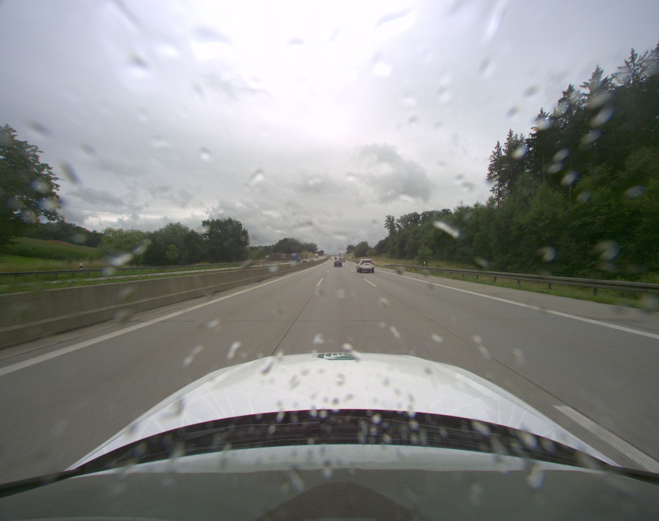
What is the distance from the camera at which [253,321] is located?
6225mm

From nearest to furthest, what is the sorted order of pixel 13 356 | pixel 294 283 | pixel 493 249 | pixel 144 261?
pixel 13 356 < pixel 294 283 < pixel 493 249 < pixel 144 261

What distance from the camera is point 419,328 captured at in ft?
18.2

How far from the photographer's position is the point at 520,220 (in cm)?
3754

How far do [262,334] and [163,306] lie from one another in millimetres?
5535

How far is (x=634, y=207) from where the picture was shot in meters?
27.0

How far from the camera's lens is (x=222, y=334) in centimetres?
514

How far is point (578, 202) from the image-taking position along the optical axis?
31.3 m

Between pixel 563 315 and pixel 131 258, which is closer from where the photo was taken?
pixel 563 315

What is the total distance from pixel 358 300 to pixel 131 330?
6.72 meters

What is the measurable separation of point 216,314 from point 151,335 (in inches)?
81.5

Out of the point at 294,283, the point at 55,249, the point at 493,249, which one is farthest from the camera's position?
the point at 55,249

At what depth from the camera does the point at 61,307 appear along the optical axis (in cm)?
554

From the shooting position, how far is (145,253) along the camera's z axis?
6070 cm

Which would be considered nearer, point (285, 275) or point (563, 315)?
point (563, 315)

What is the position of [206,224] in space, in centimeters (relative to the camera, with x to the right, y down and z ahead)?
(-3730, -999, 7230)

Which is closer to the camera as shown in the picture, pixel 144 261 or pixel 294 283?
pixel 294 283

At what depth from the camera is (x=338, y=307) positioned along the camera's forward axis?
7.97m

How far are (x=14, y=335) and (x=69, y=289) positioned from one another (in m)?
1.31

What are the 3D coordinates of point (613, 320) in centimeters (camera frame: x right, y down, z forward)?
(679, 147, 600)

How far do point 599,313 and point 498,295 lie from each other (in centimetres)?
343

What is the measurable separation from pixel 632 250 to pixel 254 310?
3979 centimetres

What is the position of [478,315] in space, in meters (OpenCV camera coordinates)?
(3.90, 1.50, 6.64)
